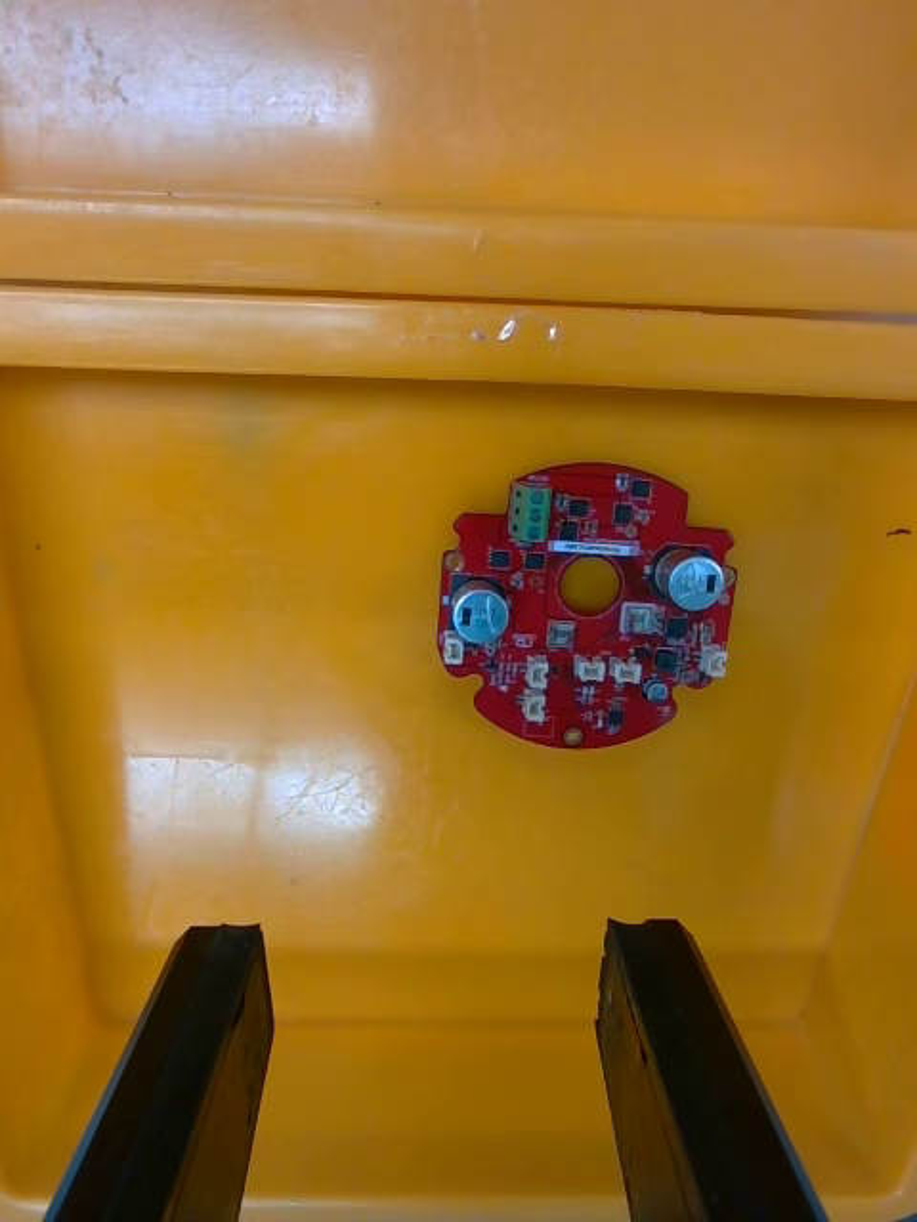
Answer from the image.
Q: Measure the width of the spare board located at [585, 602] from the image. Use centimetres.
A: 9.0 centimetres.
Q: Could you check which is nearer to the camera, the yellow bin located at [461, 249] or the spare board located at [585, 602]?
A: The yellow bin.
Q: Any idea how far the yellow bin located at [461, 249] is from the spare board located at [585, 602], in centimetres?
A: 12.2 centimetres.
